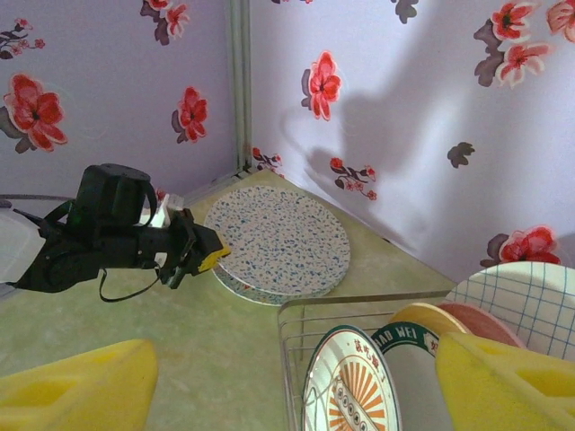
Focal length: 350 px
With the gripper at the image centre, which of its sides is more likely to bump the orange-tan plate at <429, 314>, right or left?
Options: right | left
right
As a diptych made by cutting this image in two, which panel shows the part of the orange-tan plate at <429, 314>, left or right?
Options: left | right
right
